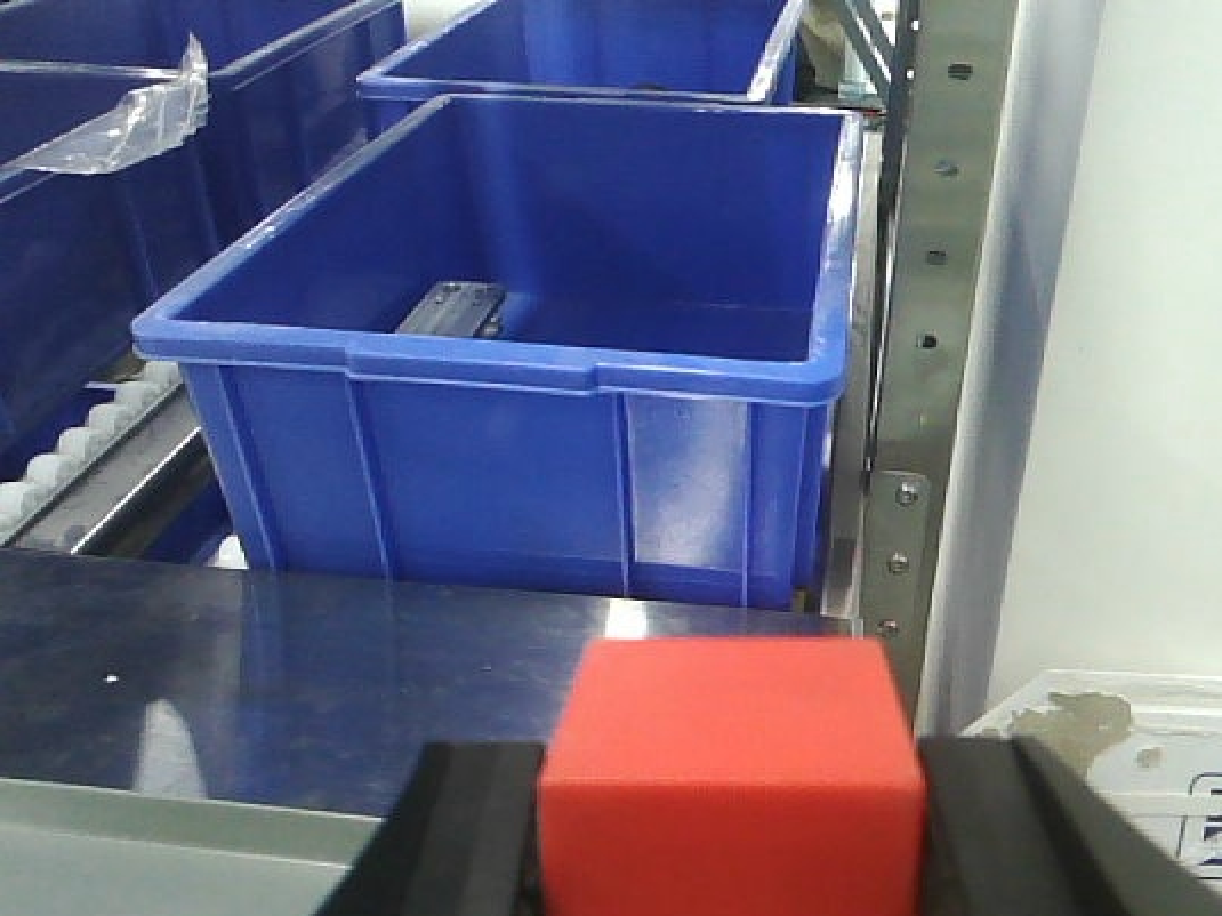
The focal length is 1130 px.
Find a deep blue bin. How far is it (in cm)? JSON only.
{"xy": [629, 444], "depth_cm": 56.7}
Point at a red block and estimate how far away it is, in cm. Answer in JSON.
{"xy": [732, 782], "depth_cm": 9.1}
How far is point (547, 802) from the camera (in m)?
0.092
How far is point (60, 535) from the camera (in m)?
0.666
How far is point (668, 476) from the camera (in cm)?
57.5
